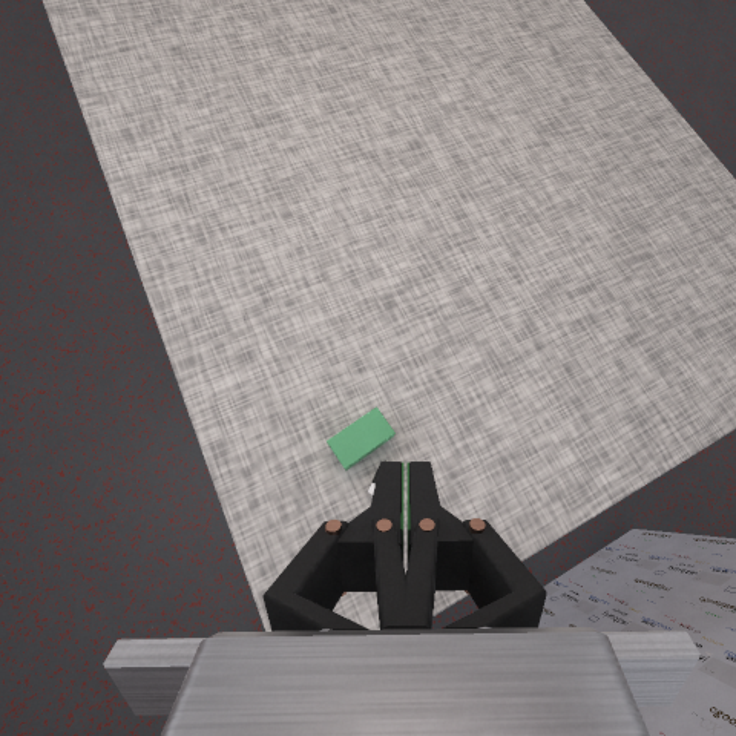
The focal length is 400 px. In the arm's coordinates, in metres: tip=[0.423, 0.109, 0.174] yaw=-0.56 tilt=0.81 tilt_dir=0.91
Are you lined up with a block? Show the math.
Block: pixel (361, 439)
Going straight down, the gripper lands at: (379, 495)
Error right in the picture: about -0.020 m
Error up in the picture: about 0.055 m
Picture right, in the arm's axes = (cos(yaw), sin(yaw)) = (cos(-0.56), sin(-0.56)) = (0.847, -0.531)
Picture up, in the arm's axes = (-sin(yaw), cos(yaw)) = (0.531, 0.847)
Move = error right * picture right + error up * picture up = -0.020 * (0.847, -0.531) + 0.055 * (0.531, 0.847) = (0.012, 0.057) m
Target = tip + move = (0.423, 0.109) + (0.012, 0.057) = (0.435, 0.166) m
Length of the move = sqrt(0.012^2 + 0.057^2) = 0.058 m
Lined up (within 0.02 m)? 0.058 >= 0.02, so no
